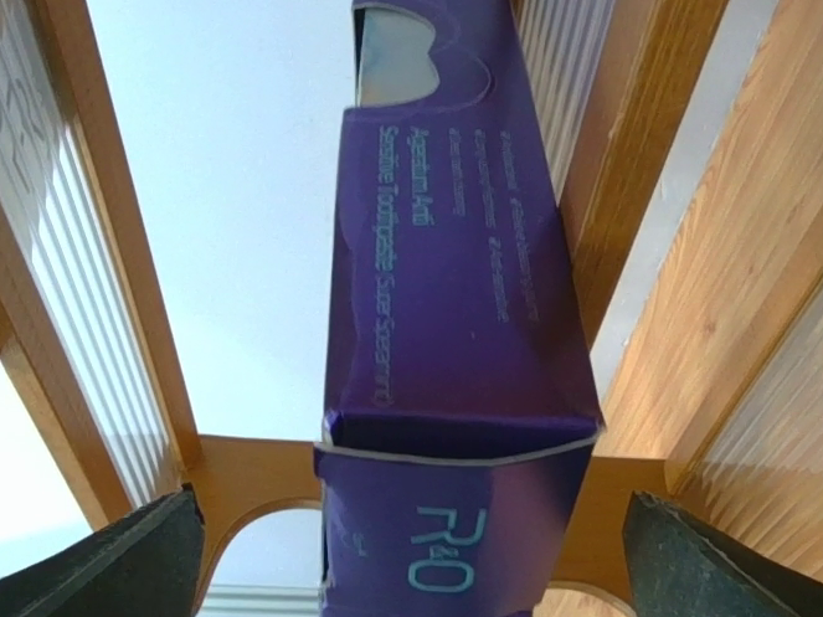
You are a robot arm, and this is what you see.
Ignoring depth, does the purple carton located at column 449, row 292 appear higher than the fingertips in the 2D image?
yes
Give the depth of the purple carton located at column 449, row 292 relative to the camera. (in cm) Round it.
12 cm
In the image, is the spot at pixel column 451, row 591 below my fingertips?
yes
